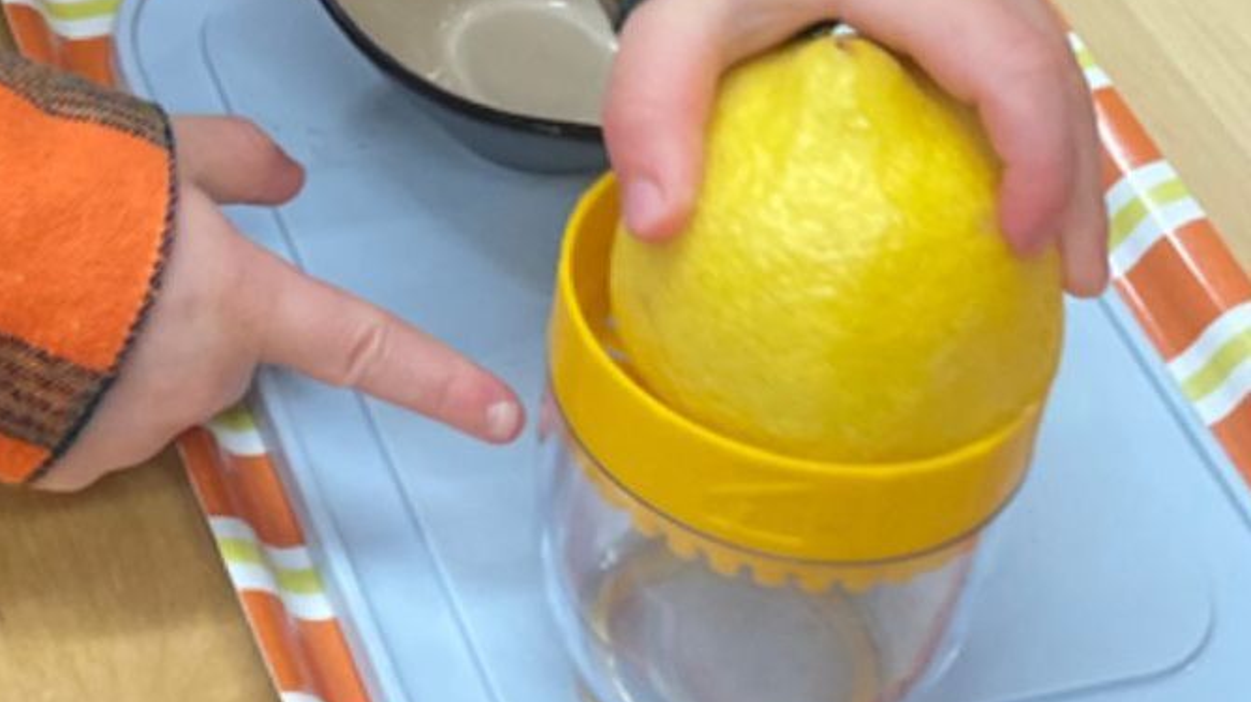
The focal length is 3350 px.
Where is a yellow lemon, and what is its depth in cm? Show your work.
Position in the image: (839, 268)
Opposite edges: (716, 103), (974, 437)
Size in the image = √((974 - 716)² + (437 - 103)²) = 422 px
Actual size ≈ 6.1 cm
Distance = focal length · actual size / size in the image = 3350 · 6.1 / 422 = 48.4 cm
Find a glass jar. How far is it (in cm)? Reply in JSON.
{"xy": [744, 558], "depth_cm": 50.9}
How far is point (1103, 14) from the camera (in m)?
0.684
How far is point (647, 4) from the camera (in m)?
0.521
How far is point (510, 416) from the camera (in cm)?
57.4
